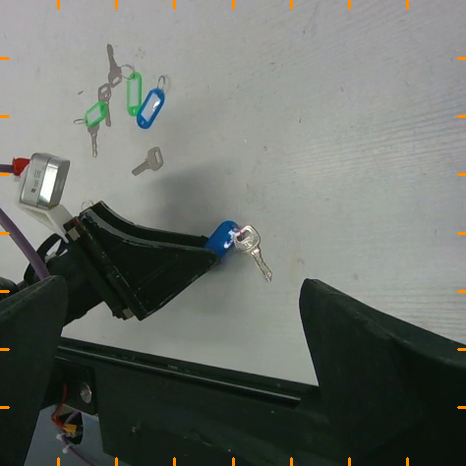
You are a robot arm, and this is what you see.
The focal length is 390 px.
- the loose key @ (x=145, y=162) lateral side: left
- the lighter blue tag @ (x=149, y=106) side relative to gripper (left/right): left
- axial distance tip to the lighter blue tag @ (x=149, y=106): 30 cm
